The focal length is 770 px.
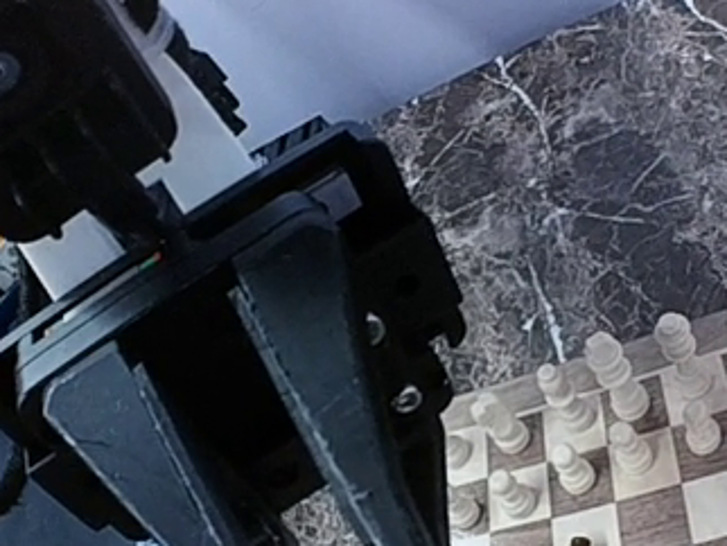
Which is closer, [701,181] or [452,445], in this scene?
[452,445]

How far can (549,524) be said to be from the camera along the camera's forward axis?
0.325 metres

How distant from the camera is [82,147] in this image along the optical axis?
119 mm

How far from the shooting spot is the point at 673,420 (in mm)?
324

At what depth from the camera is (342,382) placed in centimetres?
12.3

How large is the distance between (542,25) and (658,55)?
0.174 m

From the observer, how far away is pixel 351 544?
411 millimetres

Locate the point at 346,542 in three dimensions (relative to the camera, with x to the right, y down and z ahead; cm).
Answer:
(-1.0, 15.0, 41.5)

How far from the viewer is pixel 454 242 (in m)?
0.528

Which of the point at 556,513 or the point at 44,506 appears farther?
the point at 44,506

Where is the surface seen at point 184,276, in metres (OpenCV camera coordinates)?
(-0.034, 0.000, 0.144)

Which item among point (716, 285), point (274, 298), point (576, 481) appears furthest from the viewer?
point (716, 285)

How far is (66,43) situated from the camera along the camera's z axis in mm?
105

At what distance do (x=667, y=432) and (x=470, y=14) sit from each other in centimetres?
48.3

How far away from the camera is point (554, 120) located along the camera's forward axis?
55.7cm

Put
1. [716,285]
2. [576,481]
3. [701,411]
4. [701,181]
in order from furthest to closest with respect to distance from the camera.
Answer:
[701,181]
[716,285]
[576,481]
[701,411]

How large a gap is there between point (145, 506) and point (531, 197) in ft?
1.418

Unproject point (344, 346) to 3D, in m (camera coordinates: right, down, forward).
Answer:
(-0.003, 0.012, 0.126)

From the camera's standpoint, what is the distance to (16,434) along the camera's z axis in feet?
0.496

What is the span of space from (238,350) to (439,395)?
46mm

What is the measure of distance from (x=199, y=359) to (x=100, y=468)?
3.4cm

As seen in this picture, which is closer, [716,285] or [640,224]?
[716,285]

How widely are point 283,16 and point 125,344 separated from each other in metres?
0.616
